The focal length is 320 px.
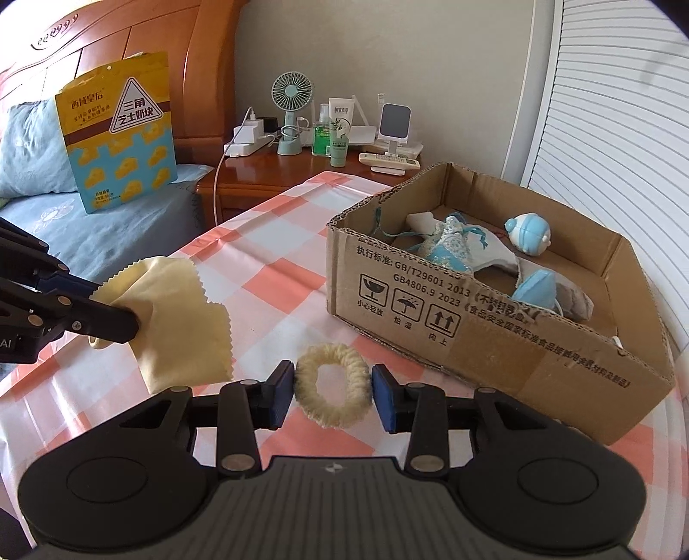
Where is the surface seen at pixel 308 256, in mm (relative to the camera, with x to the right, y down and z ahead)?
(-26, -36, 302)

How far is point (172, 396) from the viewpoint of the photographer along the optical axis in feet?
0.294

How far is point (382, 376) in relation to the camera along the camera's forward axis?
0.128 m

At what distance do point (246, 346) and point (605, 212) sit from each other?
631mm

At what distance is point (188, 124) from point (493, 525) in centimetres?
88.3

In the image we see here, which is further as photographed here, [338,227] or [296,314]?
[296,314]

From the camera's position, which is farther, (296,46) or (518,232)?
(296,46)

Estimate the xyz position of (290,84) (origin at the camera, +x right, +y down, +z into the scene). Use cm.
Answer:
(-10.5, -48.4, 61.8)

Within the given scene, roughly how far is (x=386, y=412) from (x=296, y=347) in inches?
4.67

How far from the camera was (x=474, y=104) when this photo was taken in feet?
2.362

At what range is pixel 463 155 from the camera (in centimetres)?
82.8

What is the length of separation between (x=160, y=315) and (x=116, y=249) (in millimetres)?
435

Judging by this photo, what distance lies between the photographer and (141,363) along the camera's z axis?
13.9 cm

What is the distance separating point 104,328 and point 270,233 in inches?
8.71

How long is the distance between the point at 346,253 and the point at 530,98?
0.873m

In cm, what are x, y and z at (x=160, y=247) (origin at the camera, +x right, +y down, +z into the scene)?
(-32.7, -8.8, 53.1)

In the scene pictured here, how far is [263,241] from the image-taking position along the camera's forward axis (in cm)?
31.4

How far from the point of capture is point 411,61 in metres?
0.678

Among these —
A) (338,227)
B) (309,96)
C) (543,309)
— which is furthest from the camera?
(309,96)

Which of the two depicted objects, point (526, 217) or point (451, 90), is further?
point (451, 90)

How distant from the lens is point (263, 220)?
344 millimetres

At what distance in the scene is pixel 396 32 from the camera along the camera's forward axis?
62.8 centimetres

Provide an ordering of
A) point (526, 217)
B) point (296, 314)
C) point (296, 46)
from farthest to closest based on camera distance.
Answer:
point (296, 46) → point (526, 217) → point (296, 314)
